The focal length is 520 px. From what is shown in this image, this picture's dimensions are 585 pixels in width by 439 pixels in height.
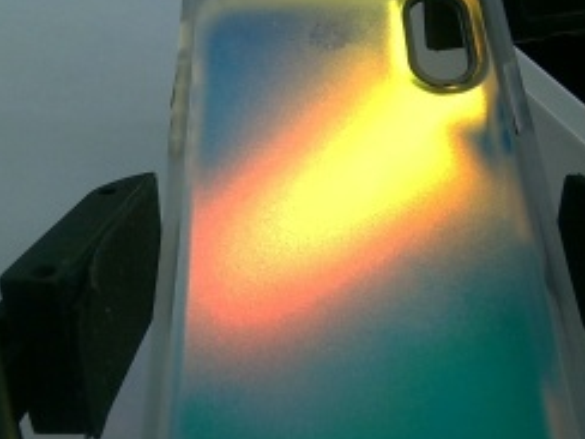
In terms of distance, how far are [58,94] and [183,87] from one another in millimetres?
160

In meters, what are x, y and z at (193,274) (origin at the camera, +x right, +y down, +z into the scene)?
(-0.016, 0.009, 0.083)

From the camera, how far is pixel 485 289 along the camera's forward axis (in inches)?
3.16

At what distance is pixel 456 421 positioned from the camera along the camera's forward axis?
74 mm

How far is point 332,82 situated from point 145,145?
0.520 ft

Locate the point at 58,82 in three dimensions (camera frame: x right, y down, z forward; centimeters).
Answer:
(-10.7, -6.3, 23.8)

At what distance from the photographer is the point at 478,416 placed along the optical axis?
74 millimetres

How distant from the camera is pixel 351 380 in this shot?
75 mm

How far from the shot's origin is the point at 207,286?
8.2 cm

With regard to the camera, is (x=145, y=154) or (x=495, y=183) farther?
(x=145, y=154)

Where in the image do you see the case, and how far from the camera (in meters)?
(360,248), 0.083 meters

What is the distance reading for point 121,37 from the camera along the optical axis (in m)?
0.294

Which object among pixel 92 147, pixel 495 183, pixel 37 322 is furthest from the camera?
pixel 92 147

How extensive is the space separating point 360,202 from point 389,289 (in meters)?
0.015

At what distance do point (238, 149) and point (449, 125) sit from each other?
0.125 feet

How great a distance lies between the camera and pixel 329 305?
0.261 ft

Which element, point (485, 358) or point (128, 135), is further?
point (128, 135)

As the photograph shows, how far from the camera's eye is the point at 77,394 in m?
0.071
